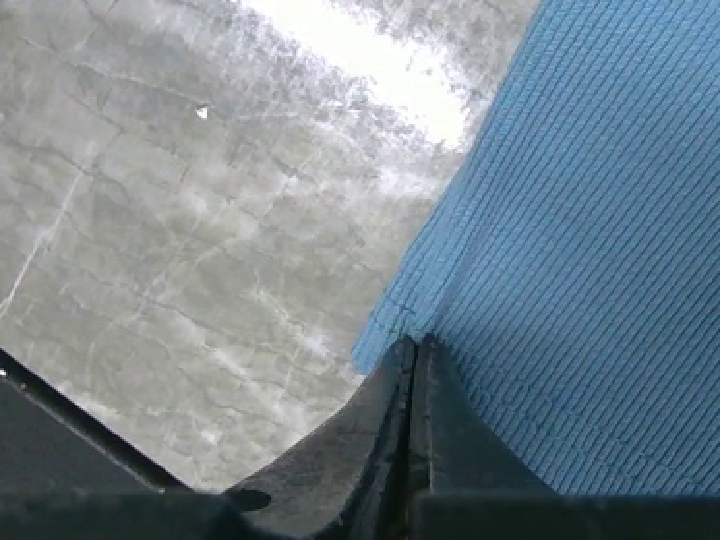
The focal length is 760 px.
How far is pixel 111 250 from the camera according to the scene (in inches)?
6.70

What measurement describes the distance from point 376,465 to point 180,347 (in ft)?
0.313

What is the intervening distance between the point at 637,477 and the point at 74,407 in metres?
0.130

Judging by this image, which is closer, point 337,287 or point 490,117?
point 490,117

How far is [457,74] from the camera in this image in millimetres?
134

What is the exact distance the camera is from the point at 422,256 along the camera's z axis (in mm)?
145

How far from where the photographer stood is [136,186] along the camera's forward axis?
16.3cm

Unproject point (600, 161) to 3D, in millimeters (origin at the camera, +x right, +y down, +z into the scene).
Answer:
(42, -19, 128)

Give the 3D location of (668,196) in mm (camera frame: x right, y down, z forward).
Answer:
(53, -13, 125)

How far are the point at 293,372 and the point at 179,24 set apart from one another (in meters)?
0.074

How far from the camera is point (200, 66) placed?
0.149m

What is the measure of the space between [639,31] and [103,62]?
0.336 ft

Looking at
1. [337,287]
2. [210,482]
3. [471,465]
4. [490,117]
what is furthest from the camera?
[210,482]

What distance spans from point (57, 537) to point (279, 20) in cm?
12.1

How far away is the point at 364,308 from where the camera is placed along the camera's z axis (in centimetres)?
15.5

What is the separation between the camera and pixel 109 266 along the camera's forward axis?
17.2cm

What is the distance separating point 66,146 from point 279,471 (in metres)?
0.106

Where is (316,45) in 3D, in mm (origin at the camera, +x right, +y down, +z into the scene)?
(-8, -41, 140)

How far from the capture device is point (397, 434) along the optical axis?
98 millimetres

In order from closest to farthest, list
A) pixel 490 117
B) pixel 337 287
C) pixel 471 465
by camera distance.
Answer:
pixel 471 465, pixel 490 117, pixel 337 287

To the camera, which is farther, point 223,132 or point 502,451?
point 223,132

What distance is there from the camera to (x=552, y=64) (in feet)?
0.414

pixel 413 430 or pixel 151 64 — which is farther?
pixel 151 64
